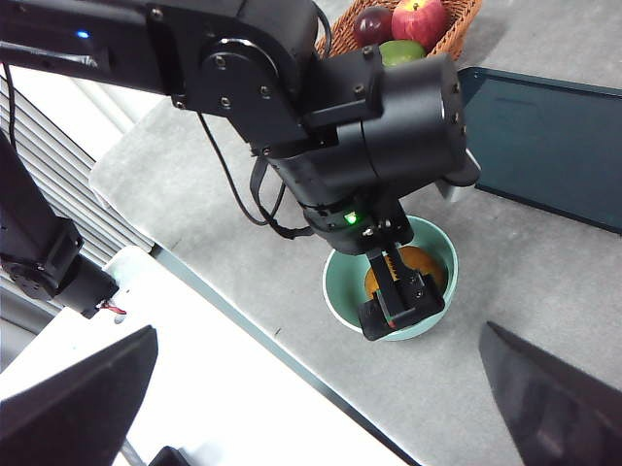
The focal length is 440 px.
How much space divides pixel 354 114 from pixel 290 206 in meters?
0.346

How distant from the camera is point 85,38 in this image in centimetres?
19.8

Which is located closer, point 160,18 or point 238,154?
point 160,18

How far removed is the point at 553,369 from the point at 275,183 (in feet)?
1.688

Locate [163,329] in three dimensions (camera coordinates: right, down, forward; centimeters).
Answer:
(-18.4, 11.6, 52.2)

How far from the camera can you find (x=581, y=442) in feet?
0.269

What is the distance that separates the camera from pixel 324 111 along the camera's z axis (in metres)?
0.211

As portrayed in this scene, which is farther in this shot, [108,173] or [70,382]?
[108,173]

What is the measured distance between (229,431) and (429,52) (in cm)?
49.9

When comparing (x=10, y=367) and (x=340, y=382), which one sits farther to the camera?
(x=10, y=367)

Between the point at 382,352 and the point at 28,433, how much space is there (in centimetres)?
35.3

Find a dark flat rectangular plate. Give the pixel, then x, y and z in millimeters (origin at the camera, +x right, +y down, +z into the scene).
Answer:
[544,145], at (233, -90, 455)

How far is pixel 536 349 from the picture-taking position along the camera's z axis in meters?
0.104

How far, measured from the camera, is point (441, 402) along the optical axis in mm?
361

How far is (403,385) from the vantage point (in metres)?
0.380

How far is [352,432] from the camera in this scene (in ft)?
1.240

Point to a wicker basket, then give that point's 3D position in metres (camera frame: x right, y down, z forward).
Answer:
(447,30), at (0.163, -0.256, 0.559)

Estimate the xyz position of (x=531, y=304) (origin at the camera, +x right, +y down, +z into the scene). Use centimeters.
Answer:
(18.2, 6.2, 37.7)

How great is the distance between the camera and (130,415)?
0.109 meters
